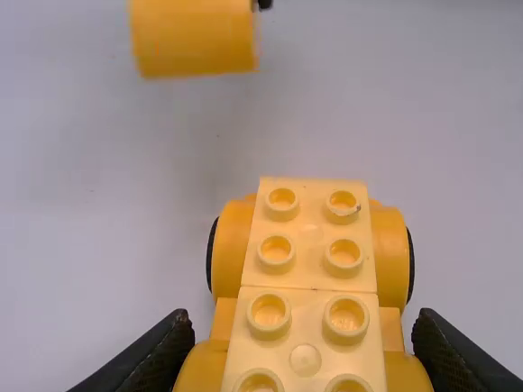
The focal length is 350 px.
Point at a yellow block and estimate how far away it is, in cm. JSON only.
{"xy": [193, 29], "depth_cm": 9.4}
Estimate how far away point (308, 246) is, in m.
0.087
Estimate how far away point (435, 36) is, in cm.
26.6
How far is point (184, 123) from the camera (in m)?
0.188
